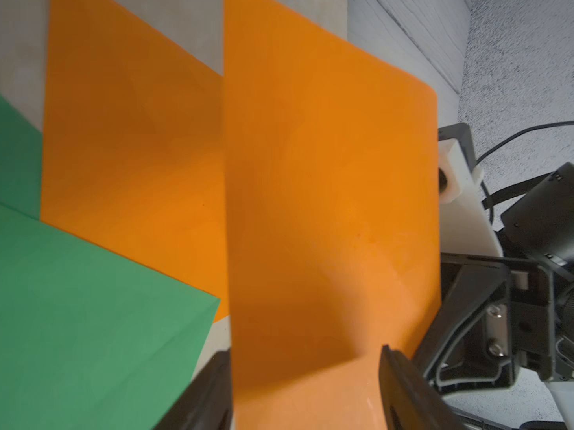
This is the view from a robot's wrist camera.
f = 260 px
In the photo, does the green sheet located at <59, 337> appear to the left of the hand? Yes
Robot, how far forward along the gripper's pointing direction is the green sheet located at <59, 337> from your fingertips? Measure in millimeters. 21
